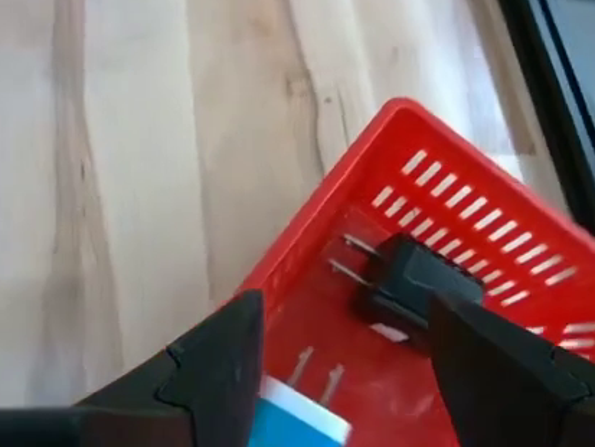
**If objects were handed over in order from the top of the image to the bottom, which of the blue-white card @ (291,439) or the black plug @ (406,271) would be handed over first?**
the black plug

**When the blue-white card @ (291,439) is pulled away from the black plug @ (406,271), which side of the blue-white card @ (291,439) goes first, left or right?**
left

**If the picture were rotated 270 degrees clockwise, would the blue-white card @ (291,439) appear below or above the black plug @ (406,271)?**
below

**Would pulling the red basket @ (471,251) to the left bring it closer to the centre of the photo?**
yes

